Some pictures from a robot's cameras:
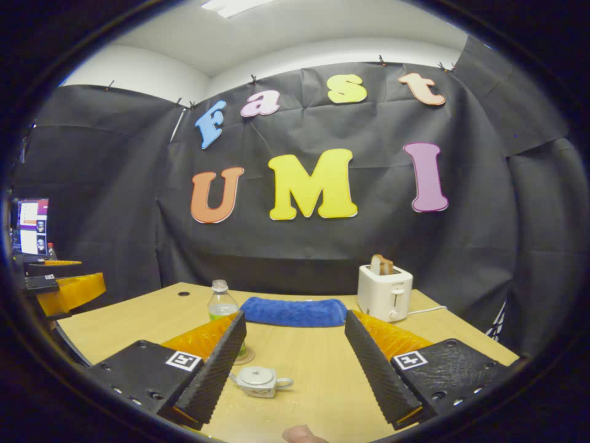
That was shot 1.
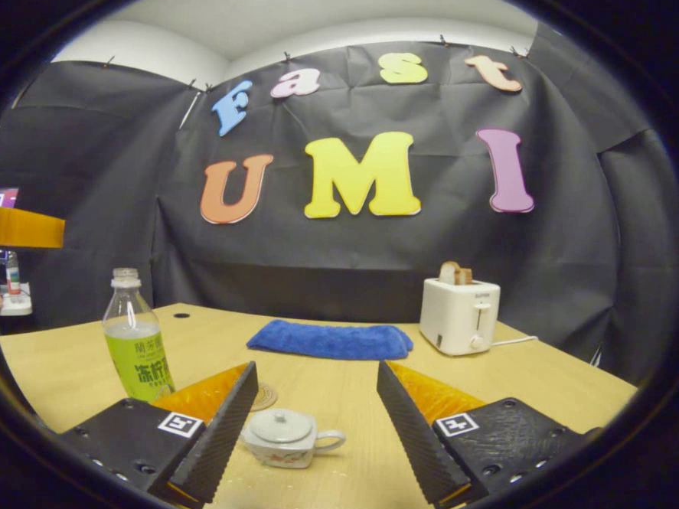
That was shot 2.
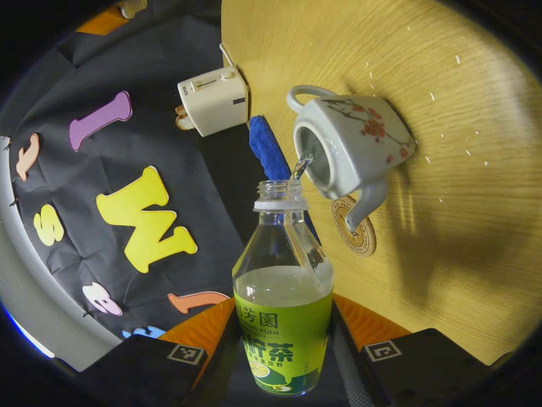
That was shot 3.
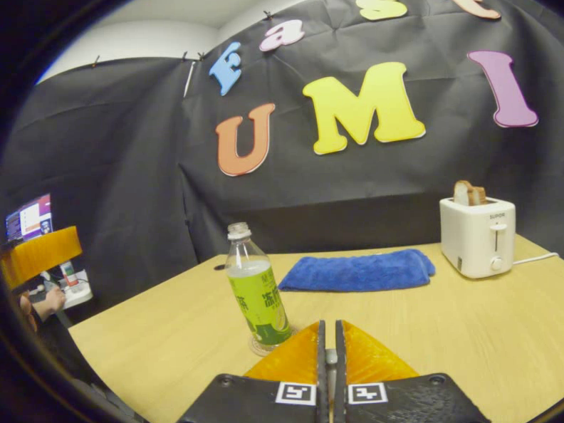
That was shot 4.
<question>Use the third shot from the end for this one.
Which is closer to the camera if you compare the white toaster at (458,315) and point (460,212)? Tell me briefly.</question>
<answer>It looks like the white toaster at (458,315) is nearer.</answer>
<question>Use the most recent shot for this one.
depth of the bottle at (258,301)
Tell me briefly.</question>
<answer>26.3 centimeters or so.</answer>
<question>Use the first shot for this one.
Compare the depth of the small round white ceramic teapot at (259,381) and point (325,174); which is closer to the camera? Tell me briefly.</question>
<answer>The small round white ceramic teapot at (259,381) is nearer.</answer>
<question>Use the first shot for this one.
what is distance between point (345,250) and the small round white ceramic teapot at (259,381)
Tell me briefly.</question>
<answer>That's roughly 56.8 centimeters.</answer>
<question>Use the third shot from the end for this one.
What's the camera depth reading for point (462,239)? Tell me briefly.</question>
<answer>Point (462,239) sits about 61.6 centimeters away.</answer>
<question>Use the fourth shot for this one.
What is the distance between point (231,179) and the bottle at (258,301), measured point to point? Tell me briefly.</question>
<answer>It's about 72.9 centimeters.</answer>
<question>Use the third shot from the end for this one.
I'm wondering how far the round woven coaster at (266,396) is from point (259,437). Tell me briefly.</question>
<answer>The distance is about 16.6 centimeters.</answer>
